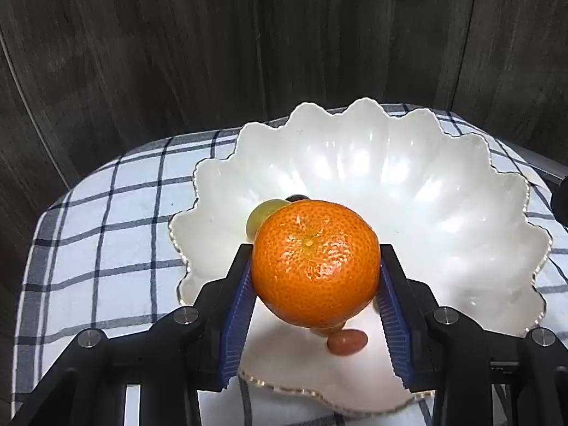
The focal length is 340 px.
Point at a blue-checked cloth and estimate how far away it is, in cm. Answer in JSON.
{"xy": [105, 265], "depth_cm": 26.4}
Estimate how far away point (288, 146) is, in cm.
32.6
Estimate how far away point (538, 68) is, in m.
0.38
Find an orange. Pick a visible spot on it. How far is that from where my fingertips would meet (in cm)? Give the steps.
Where the fingertips would meet: at (312, 254), depth ≈ 13.1 cm
Orange: at (314, 253), depth ≈ 9.8 cm
Ahead = object depth − fingertip depth = 9.8 − 13.1 = -3.3 cm
Right of the fingertips ≈ 0.1 cm
Down from the fingertips ≈ -0.9 cm
Total distance = √(ahead² + right² + down²) = √((-3.3)² + 0.1² + (-0.9)²) = 3.4 cm
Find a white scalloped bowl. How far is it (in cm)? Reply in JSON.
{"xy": [429, 191], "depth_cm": 31.9}
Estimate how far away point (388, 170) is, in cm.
33.6
